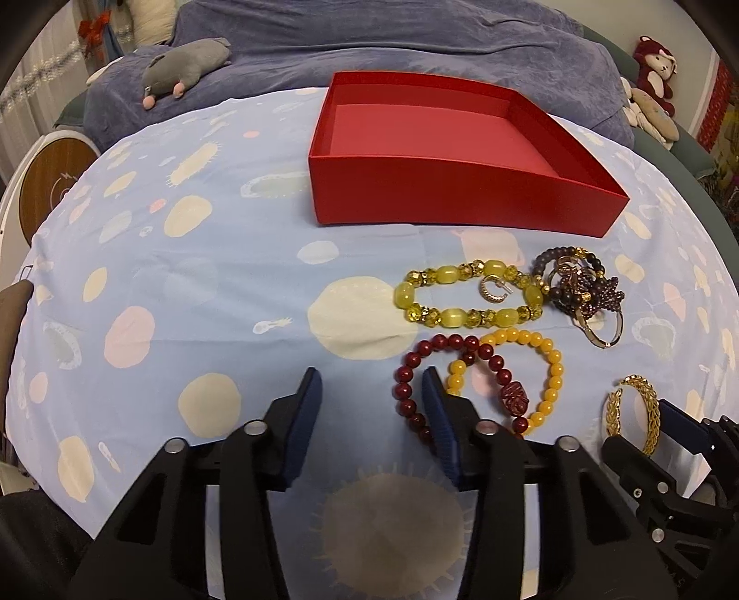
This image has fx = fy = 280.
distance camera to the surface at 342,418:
11.5 cm
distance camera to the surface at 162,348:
12.7 cm
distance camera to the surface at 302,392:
9.8 cm
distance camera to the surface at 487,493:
5.1 cm
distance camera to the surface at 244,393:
11.9 cm
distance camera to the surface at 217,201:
19.2 cm
